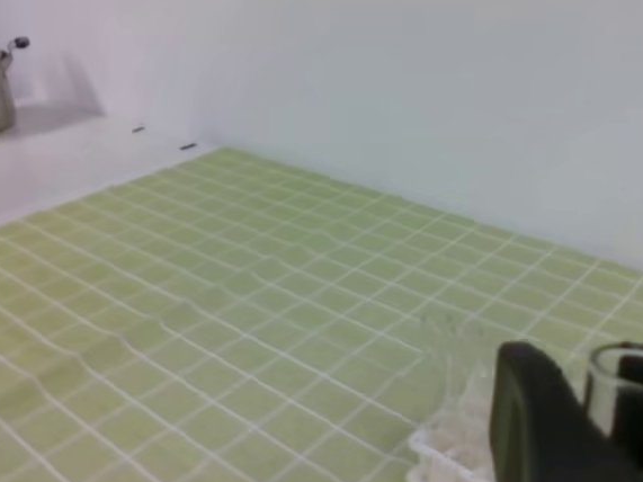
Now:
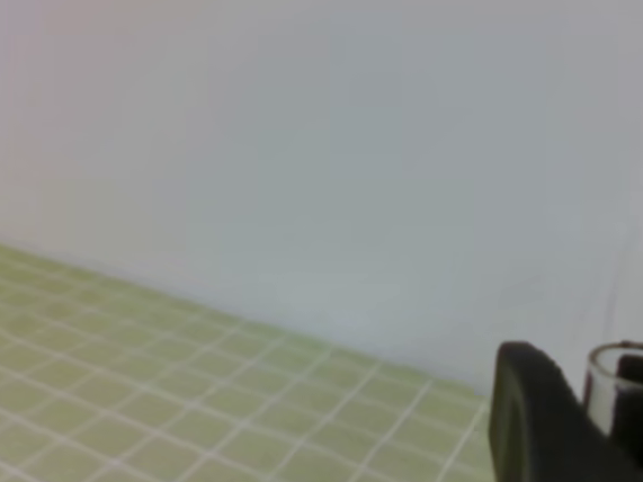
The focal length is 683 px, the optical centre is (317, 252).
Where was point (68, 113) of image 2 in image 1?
[366, 59]
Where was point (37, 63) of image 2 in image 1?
[343, 18]
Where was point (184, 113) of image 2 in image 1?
[474, 58]
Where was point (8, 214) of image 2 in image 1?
[304, 143]
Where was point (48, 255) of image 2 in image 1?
[337, 177]
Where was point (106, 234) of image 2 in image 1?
[390, 160]
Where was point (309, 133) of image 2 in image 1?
[594, 74]
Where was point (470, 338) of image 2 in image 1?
out of view
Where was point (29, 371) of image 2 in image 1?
[361, 265]
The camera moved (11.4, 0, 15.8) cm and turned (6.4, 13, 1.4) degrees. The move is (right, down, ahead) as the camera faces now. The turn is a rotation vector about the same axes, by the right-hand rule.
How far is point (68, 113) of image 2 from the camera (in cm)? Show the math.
In image 1: (366, 59)
Lens distortion: small
With the camera's turn undone = (366, 59) rotated by (-6.4, -13, -1.4) degrees = (207, 139)
Shift in x = 207 - 68 = 139 px
Pixels from centre = 207 - 317 = -110 px
Depth = (focal length * move right - pixels from centre * move ahead) / shift = (683 * 11.4 - (-110) * 15.8) / 139 = (7786.2 - (-1738)) / 139 = 9524.2 / 139 = 68.5 cm
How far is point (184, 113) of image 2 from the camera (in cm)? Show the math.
In image 1: (474, 58)
Lens distortion: small
With the camera's turn undone = (474, 58) rotated by (-6.4, -13, -1.4) degrees = (311, 140)
Shift in x = 311 - 184 = 127 px
Pixels from centre = 311 - 317 = -6 px
Depth = (focal length * move right - pixels from centre * move ahead) / shift = (683 * 11.4 - (-6) * 15.8) / 127 = (7786.2 - (-94.8)) / 127 = 7881 / 127 = 62.1 cm
